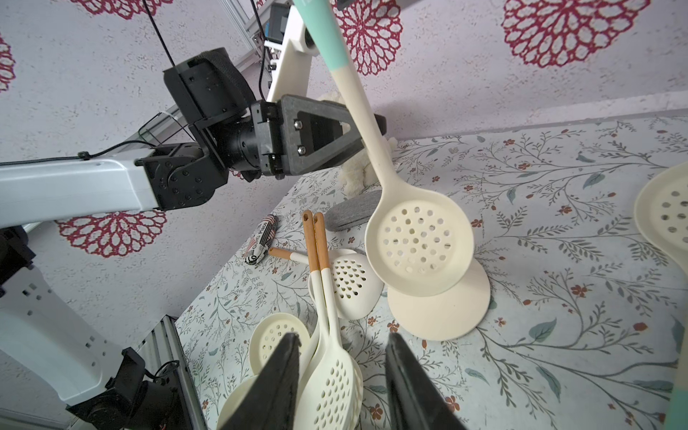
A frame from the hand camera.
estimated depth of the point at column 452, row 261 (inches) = 8.8
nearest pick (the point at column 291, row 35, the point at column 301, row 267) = point at column 291, row 35
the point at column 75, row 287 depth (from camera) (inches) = 23.0
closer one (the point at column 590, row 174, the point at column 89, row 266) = point at column 590, row 174
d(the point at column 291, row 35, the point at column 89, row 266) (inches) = 29.0
